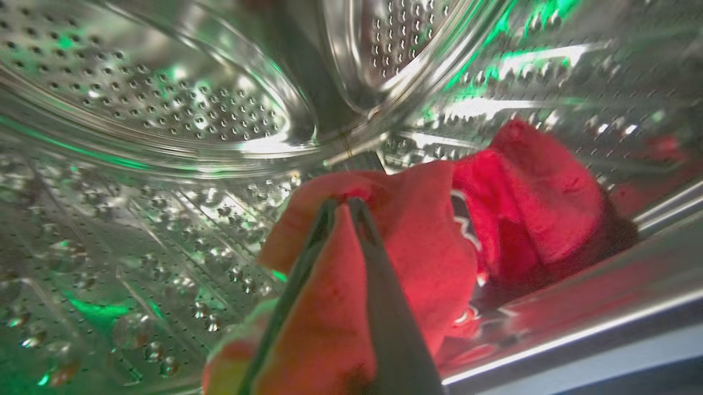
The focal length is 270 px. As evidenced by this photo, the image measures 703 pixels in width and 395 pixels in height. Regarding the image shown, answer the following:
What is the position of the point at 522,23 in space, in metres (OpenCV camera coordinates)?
(0.188, -0.181, 0.285)

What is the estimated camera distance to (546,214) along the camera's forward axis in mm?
190

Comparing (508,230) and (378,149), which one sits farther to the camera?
(378,149)

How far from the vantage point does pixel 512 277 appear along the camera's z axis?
0.634 feet

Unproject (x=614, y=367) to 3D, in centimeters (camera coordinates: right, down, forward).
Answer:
(13.0, 8.7, 12.4)

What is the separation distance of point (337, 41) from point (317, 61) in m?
0.031

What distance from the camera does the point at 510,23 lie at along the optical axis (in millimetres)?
293

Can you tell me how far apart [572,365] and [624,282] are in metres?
0.052

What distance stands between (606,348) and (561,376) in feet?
0.088

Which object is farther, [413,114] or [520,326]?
[413,114]

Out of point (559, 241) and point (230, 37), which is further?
point (230, 37)

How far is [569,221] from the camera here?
0.186 meters

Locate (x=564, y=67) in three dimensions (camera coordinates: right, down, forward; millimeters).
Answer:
(214, -123, 261)

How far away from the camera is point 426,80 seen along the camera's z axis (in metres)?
0.357

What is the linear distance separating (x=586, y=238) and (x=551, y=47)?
20.6 cm

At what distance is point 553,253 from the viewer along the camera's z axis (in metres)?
0.185

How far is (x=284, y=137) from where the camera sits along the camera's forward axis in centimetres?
38.3

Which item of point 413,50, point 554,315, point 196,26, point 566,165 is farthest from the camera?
point 413,50

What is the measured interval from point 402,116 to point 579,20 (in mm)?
207

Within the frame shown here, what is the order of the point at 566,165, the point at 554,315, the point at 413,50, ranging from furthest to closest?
1. the point at 413,50
2. the point at 566,165
3. the point at 554,315

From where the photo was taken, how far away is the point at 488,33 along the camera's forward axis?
31.1 centimetres

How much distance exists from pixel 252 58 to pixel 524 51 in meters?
0.299

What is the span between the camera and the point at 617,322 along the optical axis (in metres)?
0.128
